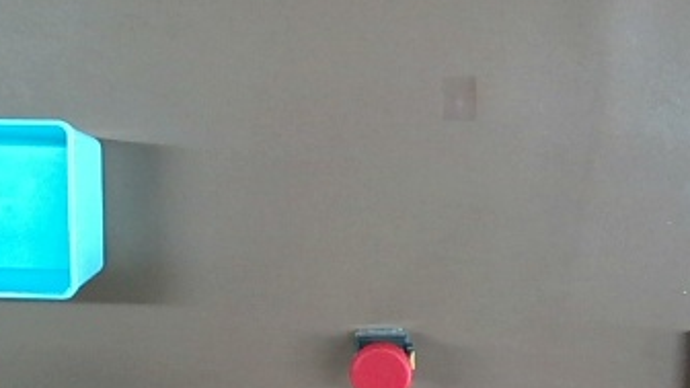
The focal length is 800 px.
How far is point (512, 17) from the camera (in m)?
0.541
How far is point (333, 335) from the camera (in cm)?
56.6
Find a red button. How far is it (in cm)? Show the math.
Location: (380, 366)
Edges: (352, 373), (411, 373)
Apparent size = 411 - 352 = 59 px
Real size ≈ 3.7 cm
Depth = focal length * real size / apparent size = 800 * 3.7 / 59 = 50.2 cm
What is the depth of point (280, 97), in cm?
54.5
